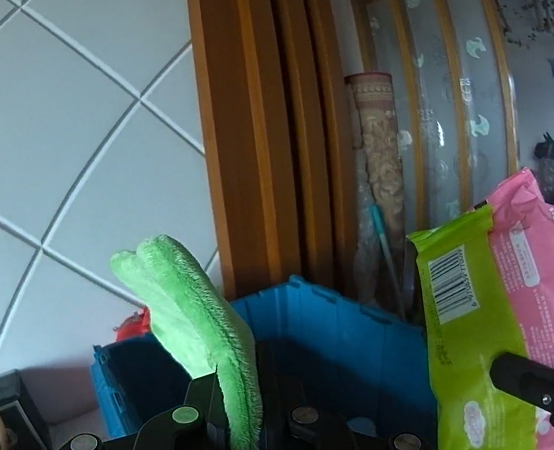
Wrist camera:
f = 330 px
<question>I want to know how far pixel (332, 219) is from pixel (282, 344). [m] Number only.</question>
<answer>0.517</answer>
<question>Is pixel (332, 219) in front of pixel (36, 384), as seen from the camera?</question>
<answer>No.</answer>
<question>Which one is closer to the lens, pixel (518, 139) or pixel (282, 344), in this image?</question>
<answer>pixel (282, 344)</answer>
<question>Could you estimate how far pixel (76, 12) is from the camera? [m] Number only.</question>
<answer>0.574</answer>
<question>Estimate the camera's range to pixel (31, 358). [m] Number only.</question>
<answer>0.570</answer>
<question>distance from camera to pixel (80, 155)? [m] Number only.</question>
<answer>0.644</answer>
